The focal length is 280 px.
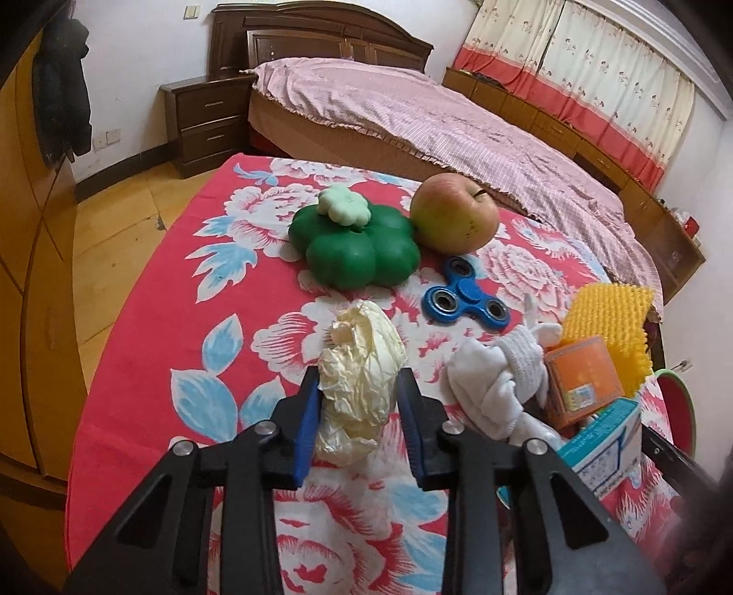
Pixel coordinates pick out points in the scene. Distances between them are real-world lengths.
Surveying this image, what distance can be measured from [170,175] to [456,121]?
1.48 m

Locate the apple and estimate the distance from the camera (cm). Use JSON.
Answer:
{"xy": [454, 213], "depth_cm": 19.1}

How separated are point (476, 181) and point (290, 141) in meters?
0.81

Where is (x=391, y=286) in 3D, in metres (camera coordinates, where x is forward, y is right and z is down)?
(0.197, 0.019, -0.012)

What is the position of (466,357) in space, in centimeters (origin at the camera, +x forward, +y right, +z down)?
(14.8, 5.8, 3.0)

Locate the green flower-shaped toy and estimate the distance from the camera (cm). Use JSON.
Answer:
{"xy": [355, 245], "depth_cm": 17.5}

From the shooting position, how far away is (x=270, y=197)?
0.24 meters

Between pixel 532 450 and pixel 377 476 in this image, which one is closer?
pixel 532 450

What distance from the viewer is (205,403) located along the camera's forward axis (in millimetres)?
121

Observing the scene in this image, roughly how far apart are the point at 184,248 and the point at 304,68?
1.48 metres

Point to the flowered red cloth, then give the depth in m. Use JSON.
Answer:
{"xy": [151, 321], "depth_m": 0.138}

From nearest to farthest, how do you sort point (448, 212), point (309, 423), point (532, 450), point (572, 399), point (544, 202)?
point (532, 450) < point (309, 423) < point (572, 399) < point (448, 212) < point (544, 202)

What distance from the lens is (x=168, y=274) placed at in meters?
0.16

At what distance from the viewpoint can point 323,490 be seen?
109 millimetres

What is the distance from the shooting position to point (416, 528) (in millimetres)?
103

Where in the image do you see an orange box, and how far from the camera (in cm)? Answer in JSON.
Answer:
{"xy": [582, 380], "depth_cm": 11.8}

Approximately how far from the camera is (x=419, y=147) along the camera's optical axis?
2.360 ft

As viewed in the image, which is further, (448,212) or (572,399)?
(448,212)

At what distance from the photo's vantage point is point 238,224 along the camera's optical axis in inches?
8.12

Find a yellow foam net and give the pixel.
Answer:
(609,325)

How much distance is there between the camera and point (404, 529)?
4.02 inches

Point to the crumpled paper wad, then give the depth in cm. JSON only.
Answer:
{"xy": [358, 371], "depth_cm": 11.2}

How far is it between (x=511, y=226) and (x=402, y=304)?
22.5cm
